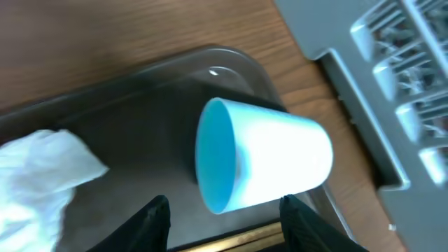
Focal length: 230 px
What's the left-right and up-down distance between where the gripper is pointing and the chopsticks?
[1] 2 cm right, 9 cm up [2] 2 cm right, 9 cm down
2
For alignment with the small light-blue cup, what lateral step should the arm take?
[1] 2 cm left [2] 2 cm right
2
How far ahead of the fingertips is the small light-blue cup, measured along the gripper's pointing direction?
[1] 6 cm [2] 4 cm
2
